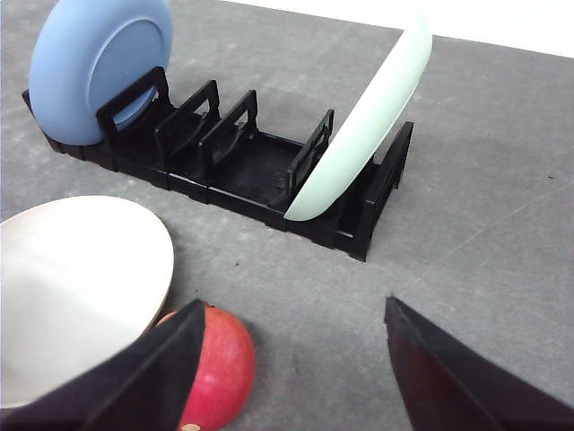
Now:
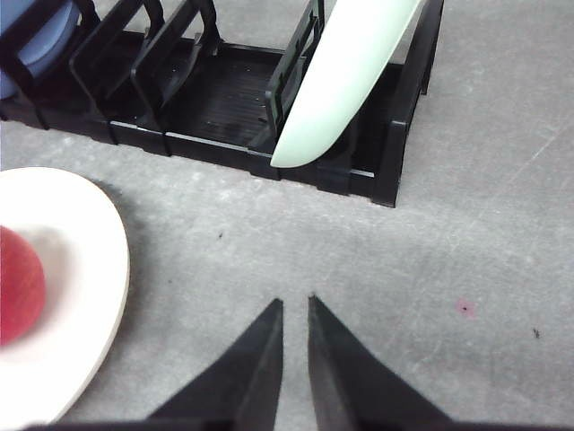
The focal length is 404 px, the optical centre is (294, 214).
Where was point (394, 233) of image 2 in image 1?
[362, 279]
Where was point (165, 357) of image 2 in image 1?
hidden
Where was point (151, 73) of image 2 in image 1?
[210, 145]
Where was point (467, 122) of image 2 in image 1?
[423, 211]
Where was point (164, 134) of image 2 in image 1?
[208, 187]
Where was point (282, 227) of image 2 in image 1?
[282, 264]
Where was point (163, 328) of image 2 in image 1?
hidden
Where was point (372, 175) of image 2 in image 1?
[351, 236]
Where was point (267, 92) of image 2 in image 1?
[288, 170]
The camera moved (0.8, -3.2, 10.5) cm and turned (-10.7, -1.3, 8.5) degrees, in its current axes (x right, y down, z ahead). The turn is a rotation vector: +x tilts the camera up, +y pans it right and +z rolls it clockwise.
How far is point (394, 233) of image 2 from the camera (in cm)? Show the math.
In image 1: (362, 279)
Lens distortion: small
Without the rotation = (362, 279) rotated by (10.7, 1.3, -8.5) degrees = (374, 192)
Parallax in y = 192 - 233 = -41 px
Pixels from centre = 192 - 214 = -22 px
Depth = (focal length * move down - pixels from centre * move ahead) / parallax = (404 * (-3.2) - (-22) * 10.5) / (-41) = (-1292.8 - (-231)) / (-41) = -1061.8 / (-41) = 25.9 cm
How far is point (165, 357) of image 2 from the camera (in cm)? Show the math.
In image 1: hidden, so can't triangulate
Estimated depth ≈ 23.8 cm
